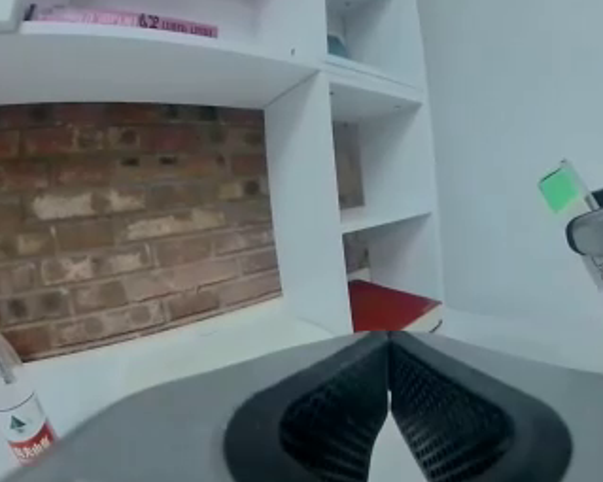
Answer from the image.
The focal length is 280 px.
What distance separates pixel <602, 31> from the camera?
A) 15cm
B) 33cm
B
What depth does the camera see pixel <532, 104> at?
A) 95cm
B) 55cm
B
I want to know how far pixel <197, 203> is from the camera.
A) 114cm
B) 65cm
B
Please report the distance between the lens and pixel <558, 239>.
A) 123cm
B) 57cm
B
Which has the larger depth value, pixel <445, 312> or pixel <411, 87>?
A) pixel <411, 87>
B) pixel <445, 312>
B
What's the distance from my viewpoint to pixel <292, 76>?
A) 43cm
B) 397cm
C) 190cm
D) 91cm
A
